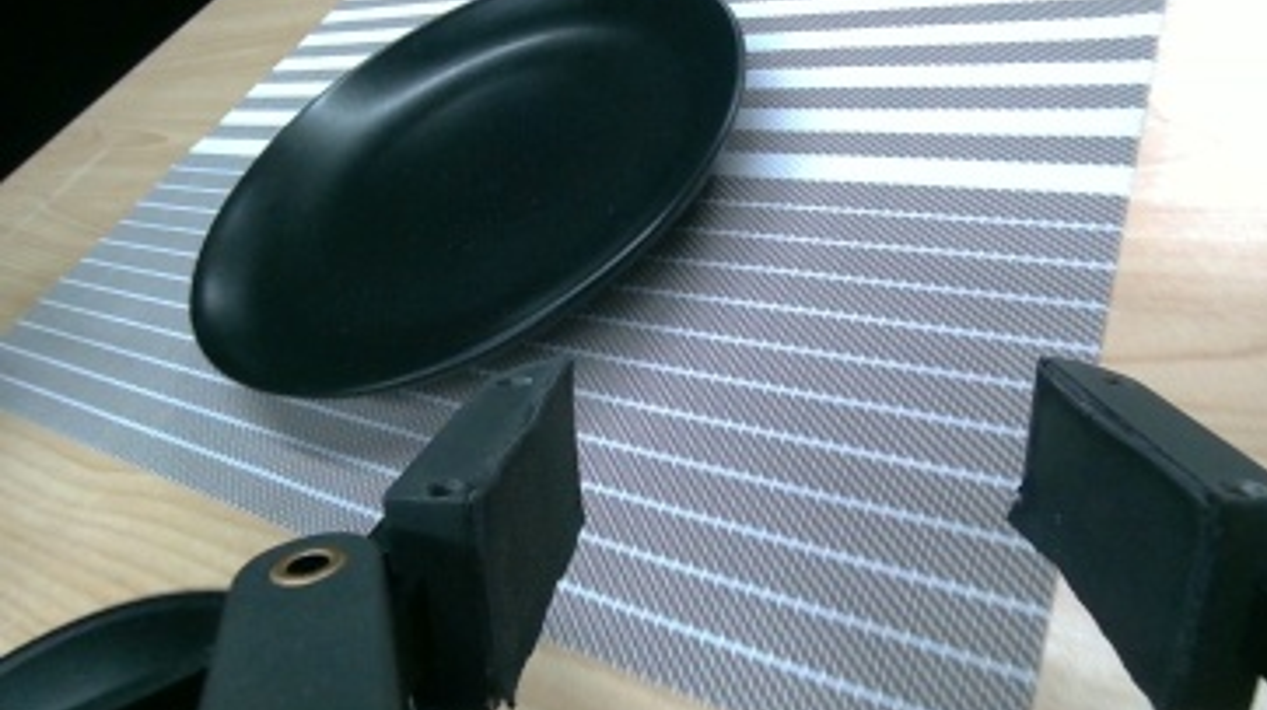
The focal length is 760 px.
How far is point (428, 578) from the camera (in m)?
0.070
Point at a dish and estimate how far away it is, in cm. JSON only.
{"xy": [477, 180], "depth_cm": 28.9}
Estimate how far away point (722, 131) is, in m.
0.221
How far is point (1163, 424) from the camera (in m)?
0.079
